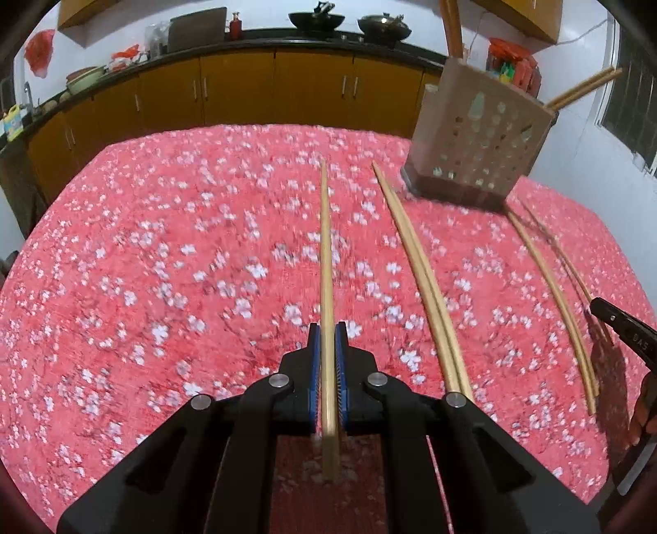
[INFO] spatial distance the pink floral tablecloth at (164, 267) to the wooden chopstick at (326, 255) (cm): 11.3
[INFO] the wooden chopstick at (326, 255) z-depth (cm): 16.2
[INFO] est. distance the surface at (400, 440) to the beige perforated utensil holder at (476, 136) (cm): 24.0
[INFO] the pink floral tablecloth at (164, 267) distance from lens (cm): 14.9
[INFO] depth to the beige perforated utensil holder at (476, 136) (cm): 18.1
[INFO] viewer distance to the surface at (468, 171) (cm): 21.4
